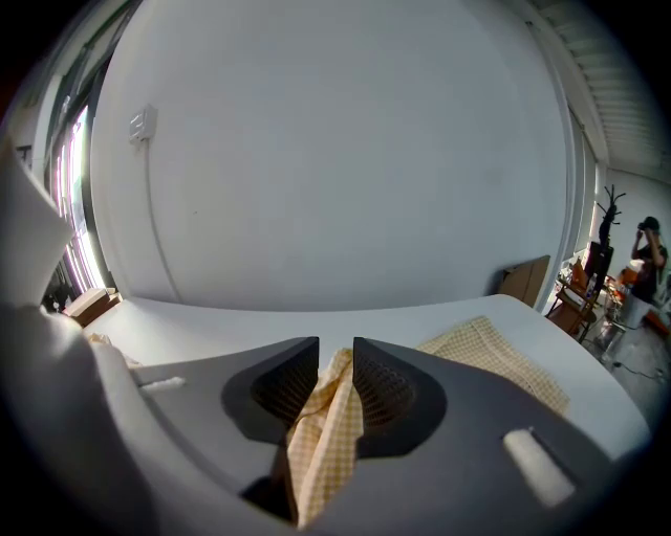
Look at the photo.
Input: Which of pixel <463, 345> and pixel <294, 200> is at the front, depth-wise?
Output: Pixel <463, 345>.
Input: What depth does the camera see pixel <430, 282> at, in centimetres?
Output: 38.0 centimeters.
Input: Checking: how far is pixel <233, 245> from my camera right now, in centimetres?
Output: 31.3 centimeters.
Input: What depth does the camera see pixel <462, 354> at, in centimetres?
Output: 14.9 centimeters.
